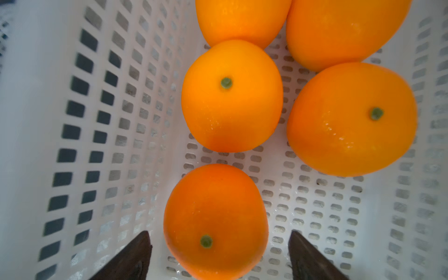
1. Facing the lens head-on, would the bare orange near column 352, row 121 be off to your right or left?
Left.
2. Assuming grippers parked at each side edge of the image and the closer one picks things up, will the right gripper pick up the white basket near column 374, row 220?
Yes.
